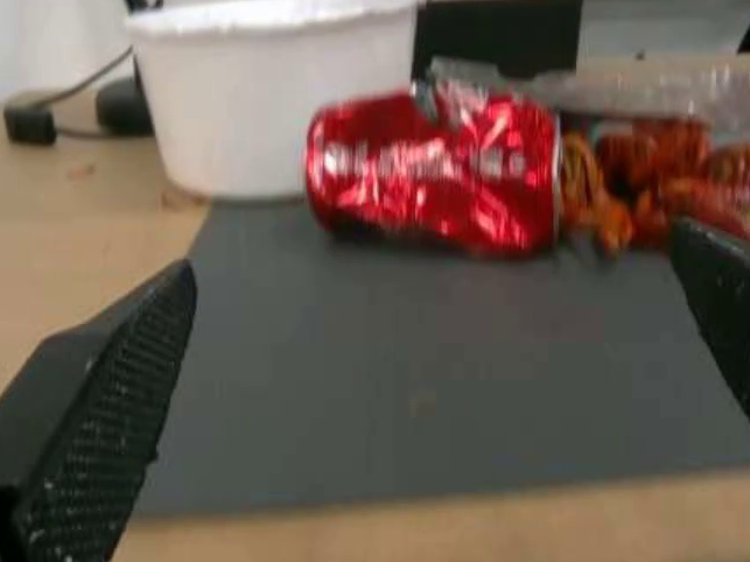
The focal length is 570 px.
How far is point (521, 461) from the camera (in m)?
0.191
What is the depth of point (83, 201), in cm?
41.7
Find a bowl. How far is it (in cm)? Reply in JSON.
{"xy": [274, 92], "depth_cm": 35.4}
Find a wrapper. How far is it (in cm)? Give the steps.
Location: (432, 174)
Edges: (306, 145), (559, 182)
Size in pixels = sqrt((559 - 306)**2 + (182 - 145)**2) = 256 px
Actual size ~ 13.8 cm
Distance = focal length * actual size / size in pixels = 570 * 13.8 / 256 = 30.7 cm
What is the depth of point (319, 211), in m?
0.322
